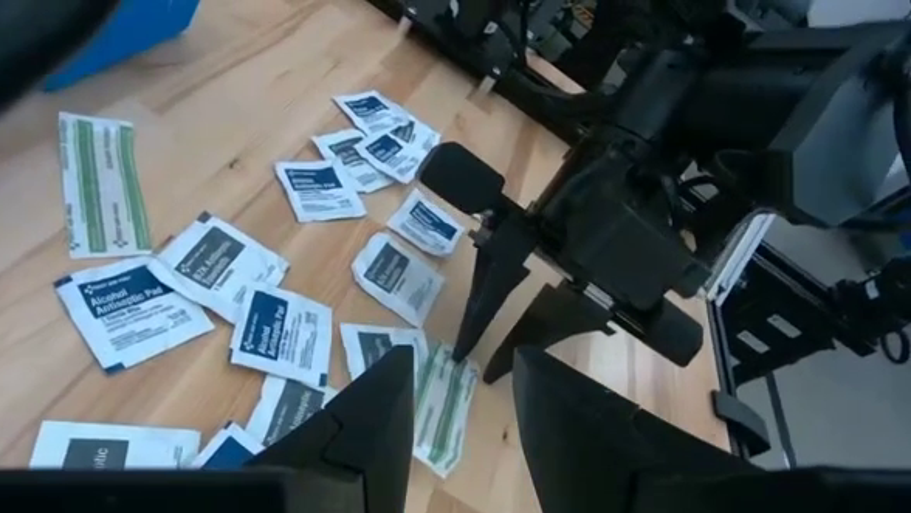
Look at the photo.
is the blue bin at (147,22) on the gripper's right side
no
how far do I still have to push forward to be even with the blue bin at (147,22)
(in mm)
about 245 mm
Determine the vertical component, in the gripper camera image, of the blue bin at (147,22)'s offset from the gripper's pointing line. (in mm)
102 mm up
